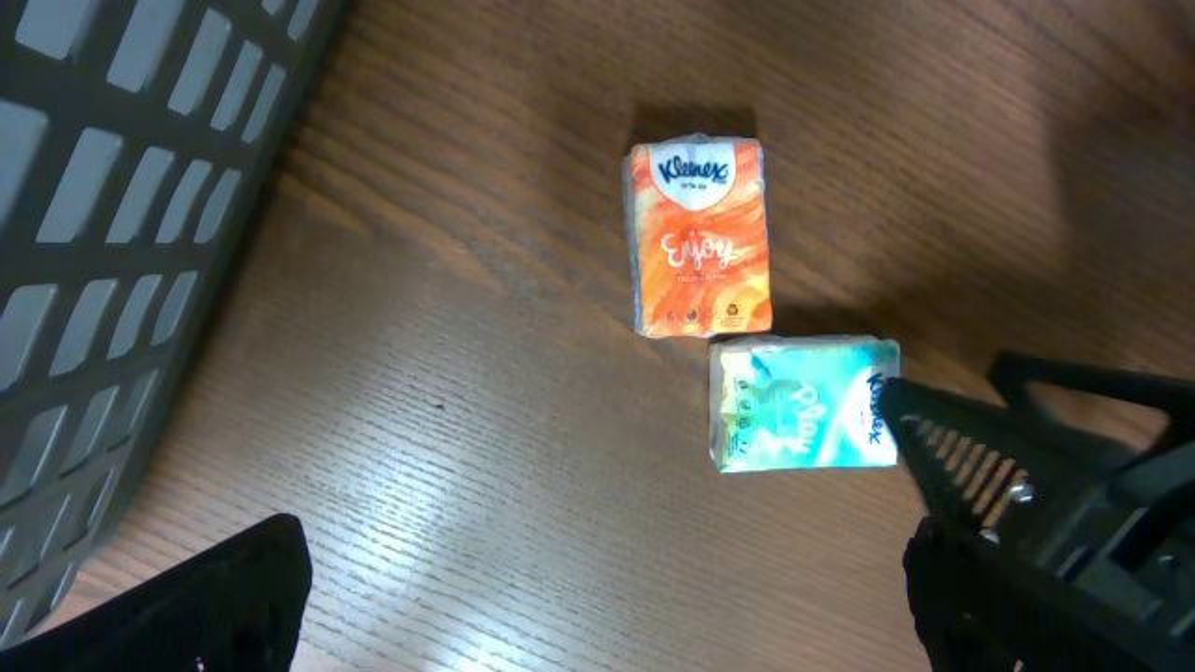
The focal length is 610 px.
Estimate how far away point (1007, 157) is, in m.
0.268
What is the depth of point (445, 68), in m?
0.244
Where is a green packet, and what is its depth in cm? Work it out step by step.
Location: (794, 385)
Opposite edges: (804, 338), (804, 467)
Span in the image = 467 - 338 = 129 px
Actual span ≈ 5.1 cm
Depth = focal length * actual span / span in the image = 610 * 5.1 / 129 = 24.1 cm
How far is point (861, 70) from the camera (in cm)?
25.9
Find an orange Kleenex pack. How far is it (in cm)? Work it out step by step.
Location: (695, 176)
Opposite edges: (691, 137), (703, 336)
Span in the image = sqrt((703 - 691)^2 + (336 - 137)^2) = 199 px
Actual span ≈ 7.6 cm
Depth = focal length * actual span / span in the image = 610 * 7.6 / 199 = 23.3 cm
